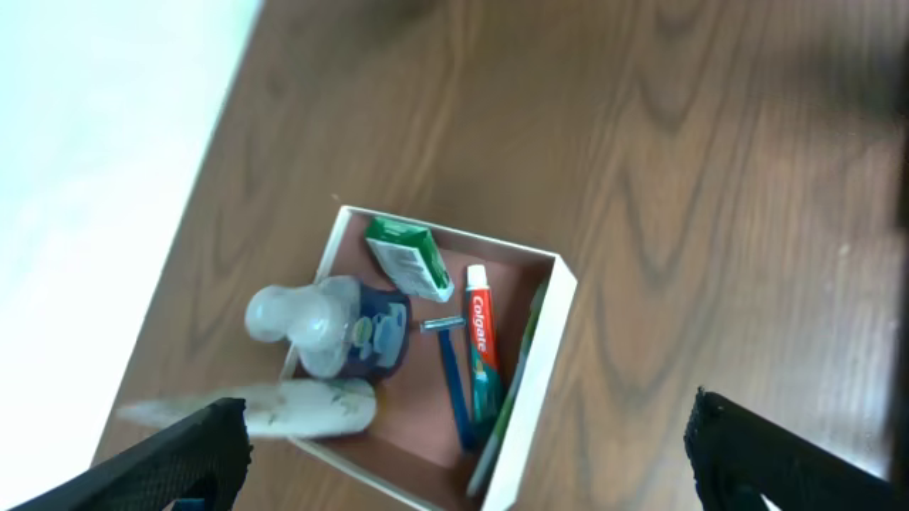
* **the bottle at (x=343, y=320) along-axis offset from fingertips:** 21.7 cm.
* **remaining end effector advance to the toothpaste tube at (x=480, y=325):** 26.0 cm.
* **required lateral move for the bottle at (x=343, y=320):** Left.
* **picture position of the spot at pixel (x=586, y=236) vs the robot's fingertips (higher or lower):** Higher.
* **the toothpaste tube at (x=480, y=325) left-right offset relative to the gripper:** Right: 2.0 cm.
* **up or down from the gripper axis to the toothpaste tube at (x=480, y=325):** Down.
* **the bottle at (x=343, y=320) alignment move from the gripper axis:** Left: 8.5 cm and down: 12.2 cm.
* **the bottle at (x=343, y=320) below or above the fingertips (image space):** Above.
